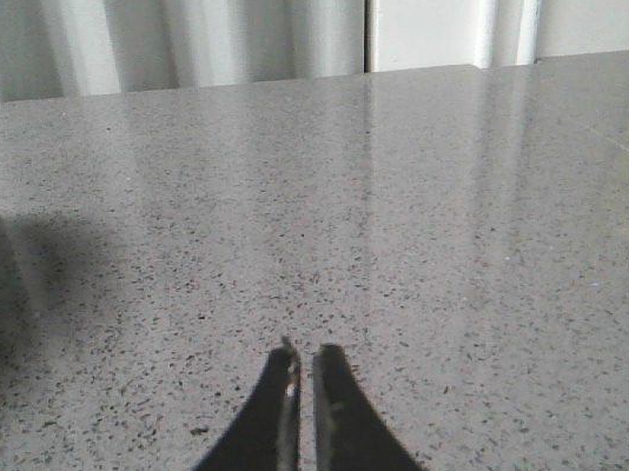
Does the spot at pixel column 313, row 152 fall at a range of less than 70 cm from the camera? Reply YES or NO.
YES

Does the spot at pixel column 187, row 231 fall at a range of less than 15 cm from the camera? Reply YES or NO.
NO

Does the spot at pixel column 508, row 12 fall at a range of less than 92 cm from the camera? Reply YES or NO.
YES

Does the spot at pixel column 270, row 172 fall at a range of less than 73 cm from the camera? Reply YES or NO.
YES

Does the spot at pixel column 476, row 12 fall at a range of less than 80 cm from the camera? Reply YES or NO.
YES

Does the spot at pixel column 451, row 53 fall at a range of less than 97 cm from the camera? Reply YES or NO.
YES

